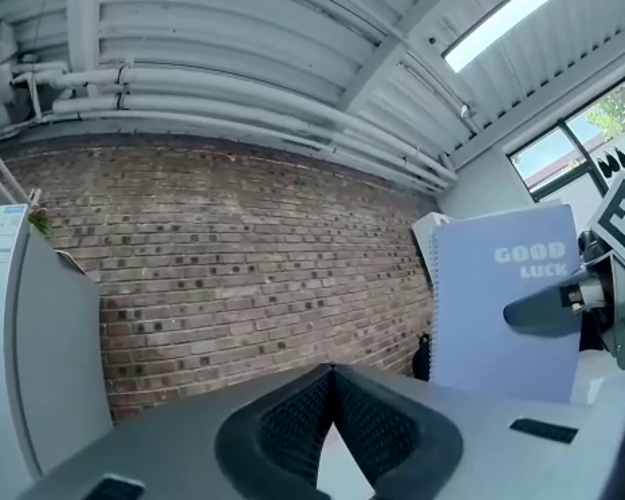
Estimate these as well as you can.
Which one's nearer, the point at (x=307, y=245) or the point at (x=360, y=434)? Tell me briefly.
The point at (x=360, y=434) is closest.
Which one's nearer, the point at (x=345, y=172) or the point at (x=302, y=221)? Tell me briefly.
The point at (x=302, y=221) is closest.
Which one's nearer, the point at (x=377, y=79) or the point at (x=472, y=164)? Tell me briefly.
The point at (x=377, y=79) is closest.
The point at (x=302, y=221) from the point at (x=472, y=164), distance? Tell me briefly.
It's about 2.51 metres.
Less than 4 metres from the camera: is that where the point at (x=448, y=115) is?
Yes
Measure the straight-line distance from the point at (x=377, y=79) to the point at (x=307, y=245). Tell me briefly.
Approximately 1.35 metres.
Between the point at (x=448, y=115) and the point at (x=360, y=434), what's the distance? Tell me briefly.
Approximately 2.72 metres.
